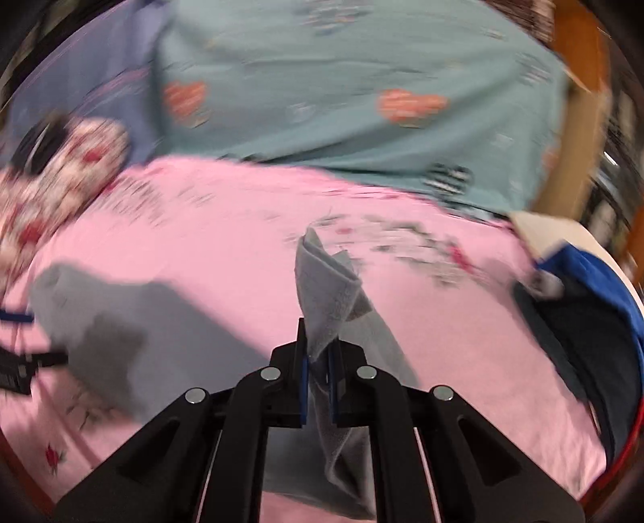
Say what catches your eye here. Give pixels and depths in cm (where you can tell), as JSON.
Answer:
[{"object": "teal patterned blanket", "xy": [342, 80], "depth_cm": 46.3}, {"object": "dark navy garment", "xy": [584, 333]}]

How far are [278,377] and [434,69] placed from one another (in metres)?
0.679

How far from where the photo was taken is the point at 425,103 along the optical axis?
46.1cm

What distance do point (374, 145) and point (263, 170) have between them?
28.4cm

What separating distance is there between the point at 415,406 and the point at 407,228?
469 millimetres

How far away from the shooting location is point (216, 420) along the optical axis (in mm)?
60

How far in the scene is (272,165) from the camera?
23.01 inches

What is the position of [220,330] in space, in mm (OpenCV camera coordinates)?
(-119, 81, 273)

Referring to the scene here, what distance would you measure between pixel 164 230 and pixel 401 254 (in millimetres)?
443

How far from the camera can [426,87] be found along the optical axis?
44.2 centimetres

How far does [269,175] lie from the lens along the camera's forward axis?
563 mm

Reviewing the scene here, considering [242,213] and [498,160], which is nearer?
[242,213]

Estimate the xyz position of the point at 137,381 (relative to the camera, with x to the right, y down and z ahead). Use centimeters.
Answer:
(-19.9, 13.0, 19.2)

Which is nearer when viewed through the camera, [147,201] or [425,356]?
[425,356]

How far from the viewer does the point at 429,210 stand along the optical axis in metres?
0.564

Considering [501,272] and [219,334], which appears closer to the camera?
[219,334]

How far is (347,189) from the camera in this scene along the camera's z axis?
0.557 metres

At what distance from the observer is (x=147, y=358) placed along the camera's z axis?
218 millimetres
